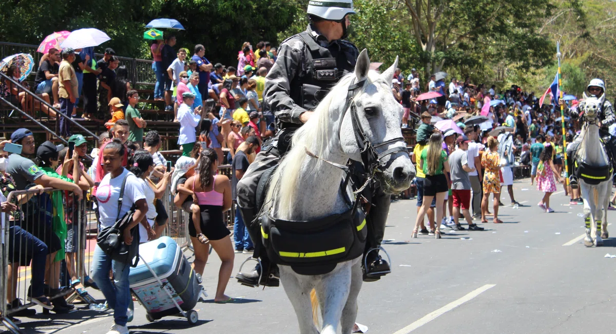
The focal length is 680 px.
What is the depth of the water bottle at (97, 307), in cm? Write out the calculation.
Edges: (88, 307), (107, 307)
Actual span ≈ 23.0 cm
Apparent span = 107 - 88 = 19 px
Distance = focal length * actual span / apparent span = 680 * 23.0 / 19 = 823.2 cm
